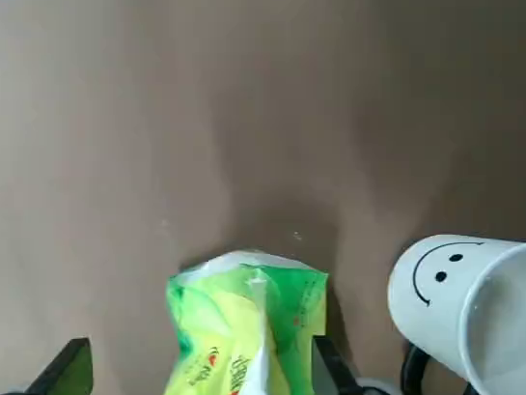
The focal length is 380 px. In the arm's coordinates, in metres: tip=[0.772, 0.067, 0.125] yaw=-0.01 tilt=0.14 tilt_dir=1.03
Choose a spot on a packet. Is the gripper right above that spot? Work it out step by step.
Packet: pixel (248, 343)
Going straight down, the gripper lands at: (203, 304)
Error right in the picture: about 0.023 m
Error up in the picture: about -0.016 m
Picture right, in the arm's axes = (cos(yaw), sin(yaw)) = (cos(-0.01), sin(-0.01)) = (1.000, -0.010)
Picture up, in the arm's axes = (-sin(yaw), cos(yaw)) = (0.010, 1.000)
Move = error right * picture right + error up * picture up = 0.023 * (1.000, -0.010) + (-0.016) * (0.010, 1.000) = (0.023, -0.016) m
Goal = tip + move = (0.772, 0.067) + (0.023, -0.016) = (0.795, 0.051) m
Distance to move = sqrt(0.023^2 + (-0.016)^2) = 0.028 m
Lined up (within 0.02 m)? 0.028 >= 0.02, so no
